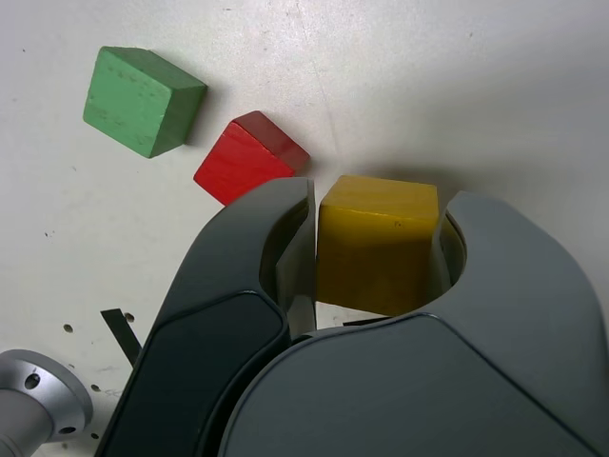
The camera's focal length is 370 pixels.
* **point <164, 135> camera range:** 19.6 centimeters
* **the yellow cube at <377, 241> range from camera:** 11.3 centimeters
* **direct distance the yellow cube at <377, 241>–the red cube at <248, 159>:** 9.6 centimeters
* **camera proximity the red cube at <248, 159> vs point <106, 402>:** The red cube at <248, 159>
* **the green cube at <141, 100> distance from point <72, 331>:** 23.6 centimeters
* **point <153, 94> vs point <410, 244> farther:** Point <153, 94>
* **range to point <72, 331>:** 31.9 centimeters
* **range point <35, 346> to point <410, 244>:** 36.9 centimeters
